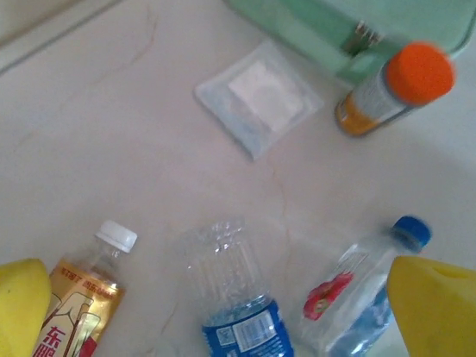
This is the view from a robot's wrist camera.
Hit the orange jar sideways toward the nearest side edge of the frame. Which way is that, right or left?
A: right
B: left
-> A
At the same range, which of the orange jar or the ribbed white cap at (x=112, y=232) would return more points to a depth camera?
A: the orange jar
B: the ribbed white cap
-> A
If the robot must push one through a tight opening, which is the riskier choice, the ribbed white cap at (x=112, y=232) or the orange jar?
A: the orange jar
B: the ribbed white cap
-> A
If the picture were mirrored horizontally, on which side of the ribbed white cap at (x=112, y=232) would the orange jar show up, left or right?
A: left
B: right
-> A
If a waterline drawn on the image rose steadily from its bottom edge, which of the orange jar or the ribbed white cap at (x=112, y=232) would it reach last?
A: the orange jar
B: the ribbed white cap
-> A
